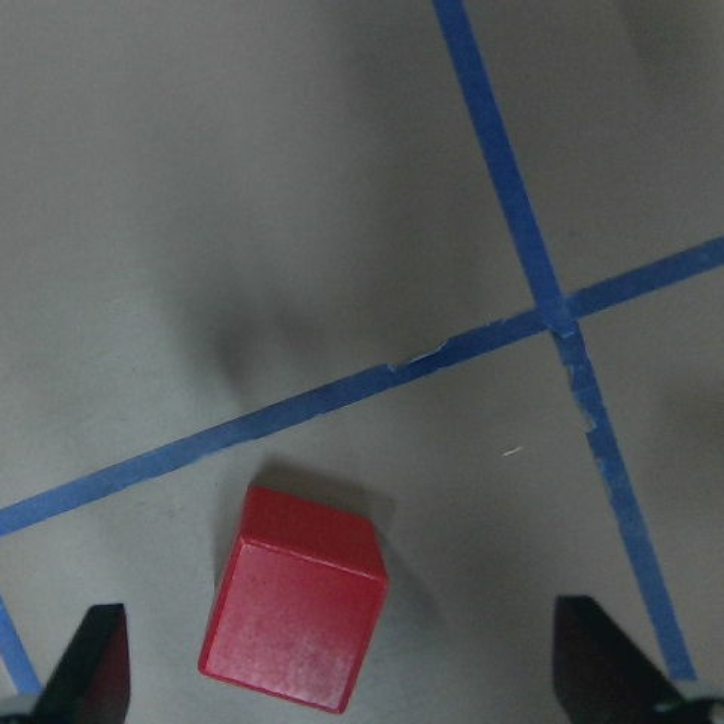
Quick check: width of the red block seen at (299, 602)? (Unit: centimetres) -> 5cm
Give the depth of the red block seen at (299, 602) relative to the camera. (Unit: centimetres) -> 22cm
